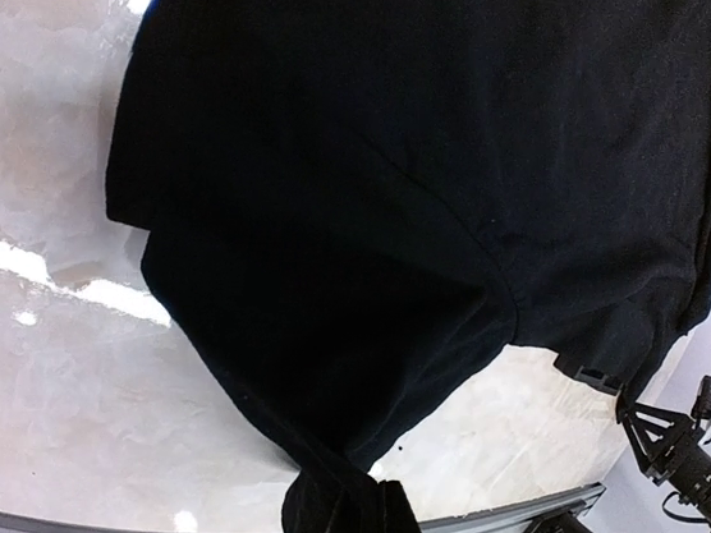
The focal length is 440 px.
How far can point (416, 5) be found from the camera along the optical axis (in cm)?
13.8

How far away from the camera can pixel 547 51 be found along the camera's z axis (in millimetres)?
179

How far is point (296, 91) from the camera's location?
0.432 feet

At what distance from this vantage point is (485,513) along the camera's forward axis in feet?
1.19

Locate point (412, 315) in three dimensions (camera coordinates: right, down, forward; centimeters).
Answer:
(2.4, 2.1, 18.9)

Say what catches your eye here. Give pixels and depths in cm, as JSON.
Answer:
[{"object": "garment", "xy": [440, 156], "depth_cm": 17.0}]

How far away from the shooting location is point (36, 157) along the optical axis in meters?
0.10

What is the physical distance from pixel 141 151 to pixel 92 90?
0.076ft

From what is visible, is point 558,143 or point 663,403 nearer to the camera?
point 558,143

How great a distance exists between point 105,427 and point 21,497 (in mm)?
57

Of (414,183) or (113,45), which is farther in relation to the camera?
(414,183)

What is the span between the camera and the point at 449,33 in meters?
0.15

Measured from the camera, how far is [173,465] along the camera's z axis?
0.538 ft

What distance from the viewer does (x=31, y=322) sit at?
0.12 metres

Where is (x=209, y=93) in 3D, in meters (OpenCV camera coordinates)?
(-0.042, -0.050, 0.118)

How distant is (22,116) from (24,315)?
61mm

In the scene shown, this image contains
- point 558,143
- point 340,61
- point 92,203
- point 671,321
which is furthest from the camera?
point 671,321

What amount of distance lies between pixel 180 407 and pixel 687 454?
502 mm
